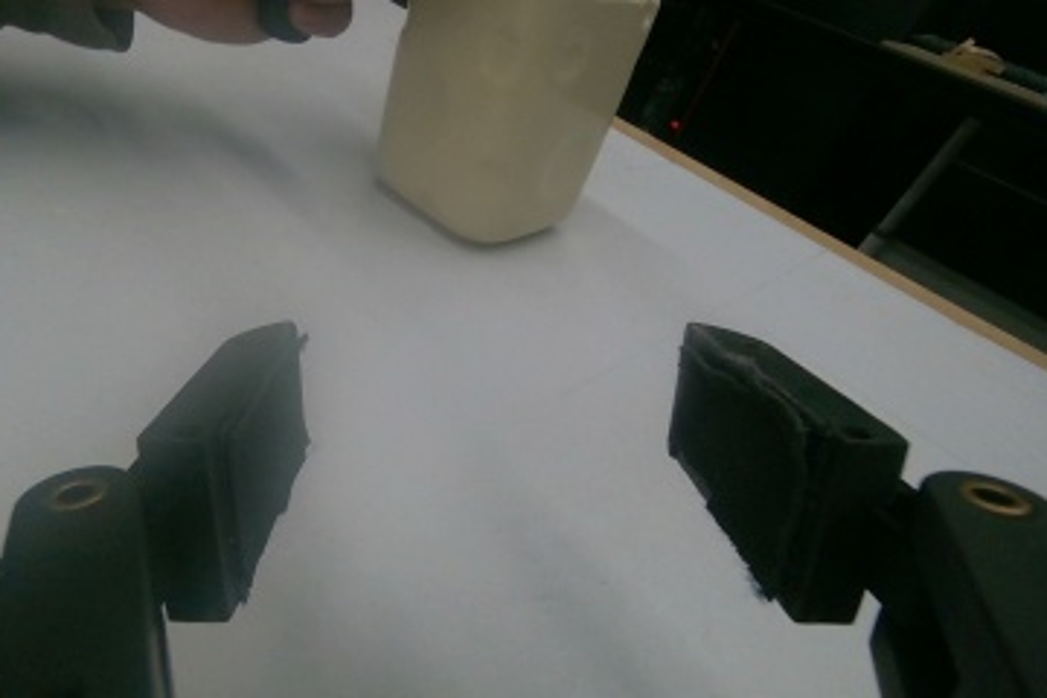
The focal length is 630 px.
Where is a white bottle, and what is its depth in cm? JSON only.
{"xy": [513, 65], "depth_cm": 22.6}
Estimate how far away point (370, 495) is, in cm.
16.5
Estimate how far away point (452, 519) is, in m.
0.166
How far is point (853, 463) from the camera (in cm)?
6.9
